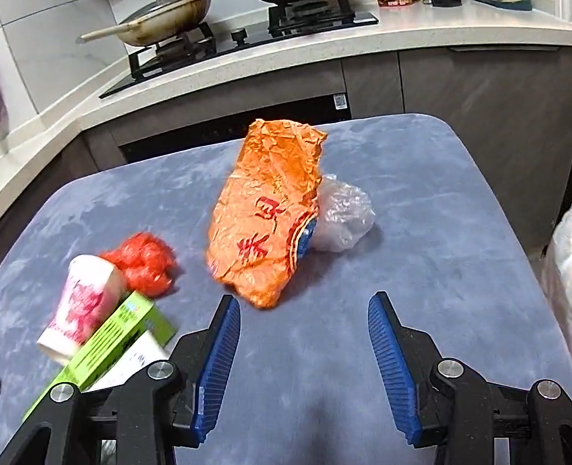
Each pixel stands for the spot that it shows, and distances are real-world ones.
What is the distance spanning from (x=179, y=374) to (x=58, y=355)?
0.726 ft

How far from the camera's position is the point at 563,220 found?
24.8 cm

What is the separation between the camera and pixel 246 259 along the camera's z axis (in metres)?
0.26

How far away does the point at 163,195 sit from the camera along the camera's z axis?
0.42 m

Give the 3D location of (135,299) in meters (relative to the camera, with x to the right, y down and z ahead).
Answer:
(-0.114, 0.051, 0.241)

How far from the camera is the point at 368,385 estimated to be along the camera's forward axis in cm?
19.6

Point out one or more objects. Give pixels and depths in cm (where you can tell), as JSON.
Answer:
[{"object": "clear plastic wad", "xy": [343, 214]}, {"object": "orange bag", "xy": [268, 211], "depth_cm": 26.0}]

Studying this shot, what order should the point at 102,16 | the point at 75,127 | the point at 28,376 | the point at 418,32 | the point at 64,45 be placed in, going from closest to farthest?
the point at 28,376 < the point at 418,32 < the point at 75,127 < the point at 64,45 < the point at 102,16

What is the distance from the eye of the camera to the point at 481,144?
2.359ft

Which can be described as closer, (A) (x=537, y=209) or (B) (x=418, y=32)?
(B) (x=418, y=32)

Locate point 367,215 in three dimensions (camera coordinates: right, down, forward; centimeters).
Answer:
(6.1, -1.3, 25.3)

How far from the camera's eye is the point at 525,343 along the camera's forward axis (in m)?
0.18

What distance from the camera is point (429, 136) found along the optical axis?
38.4 centimetres

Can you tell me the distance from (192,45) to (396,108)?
0.60m

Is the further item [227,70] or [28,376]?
[227,70]

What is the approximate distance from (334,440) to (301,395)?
38 mm

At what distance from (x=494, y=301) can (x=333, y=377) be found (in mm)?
126

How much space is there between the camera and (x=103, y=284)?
0.829 ft
